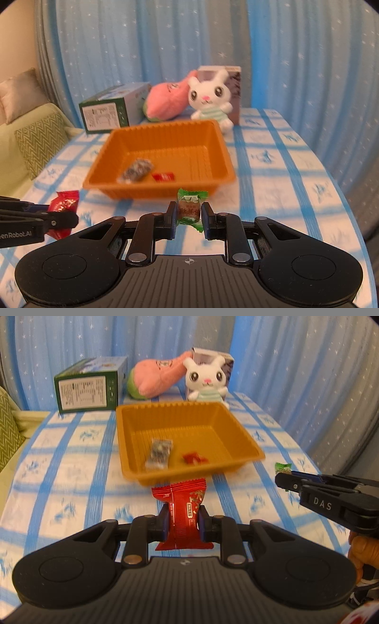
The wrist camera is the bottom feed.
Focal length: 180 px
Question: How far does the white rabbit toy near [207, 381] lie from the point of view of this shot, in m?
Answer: 0.462 m

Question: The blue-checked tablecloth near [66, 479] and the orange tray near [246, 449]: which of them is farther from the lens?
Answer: The orange tray

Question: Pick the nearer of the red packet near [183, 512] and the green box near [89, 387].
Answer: The red packet

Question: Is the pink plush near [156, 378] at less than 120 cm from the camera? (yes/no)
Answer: Yes

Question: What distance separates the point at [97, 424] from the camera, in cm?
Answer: 42.3 cm

